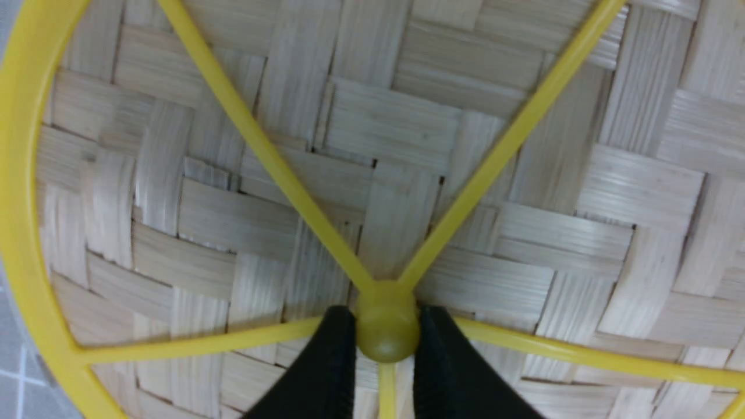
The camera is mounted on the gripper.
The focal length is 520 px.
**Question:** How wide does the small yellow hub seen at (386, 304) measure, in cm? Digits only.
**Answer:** 1.3

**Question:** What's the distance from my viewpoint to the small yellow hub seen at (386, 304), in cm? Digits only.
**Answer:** 10.7

